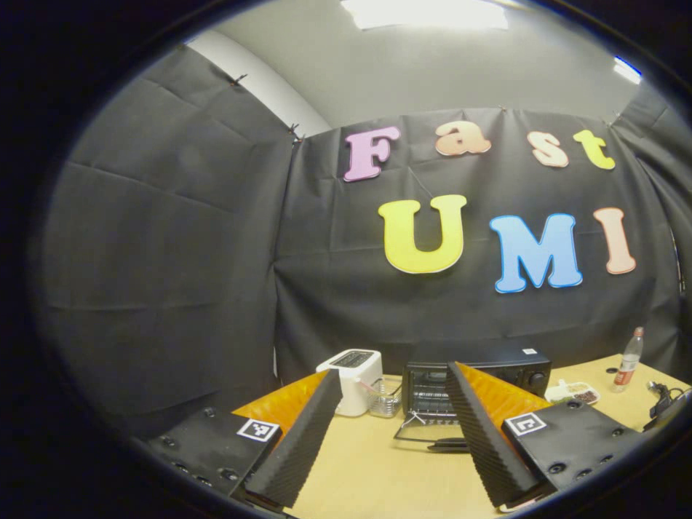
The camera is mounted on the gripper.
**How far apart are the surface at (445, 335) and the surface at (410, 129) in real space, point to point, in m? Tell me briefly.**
The surface at (410, 129) lies at a distance from the surface at (445, 335) of about 1.122 meters.

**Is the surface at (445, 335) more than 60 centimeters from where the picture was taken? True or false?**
true

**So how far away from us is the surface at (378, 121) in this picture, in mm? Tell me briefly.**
The camera is separated from the surface at (378, 121) by 1124 millimeters.

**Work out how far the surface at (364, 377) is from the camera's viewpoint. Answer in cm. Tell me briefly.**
The distance from the camera to the surface at (364, 377) is 54.5 centimeters.

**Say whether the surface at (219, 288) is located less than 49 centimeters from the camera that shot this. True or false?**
false

